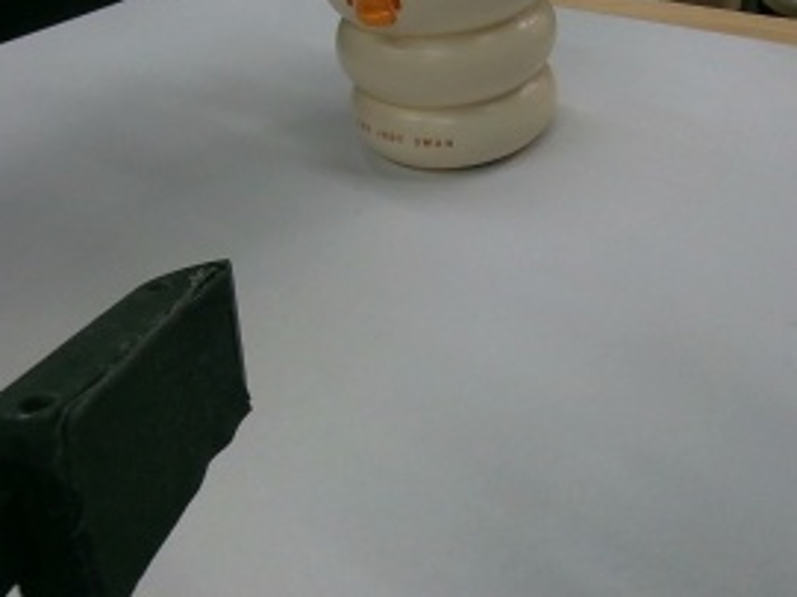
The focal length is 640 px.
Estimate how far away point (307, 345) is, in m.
0.223
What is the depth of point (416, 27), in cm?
25.3
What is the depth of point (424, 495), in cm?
17.6
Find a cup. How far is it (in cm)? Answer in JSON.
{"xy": [451, 36], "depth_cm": 26.0}
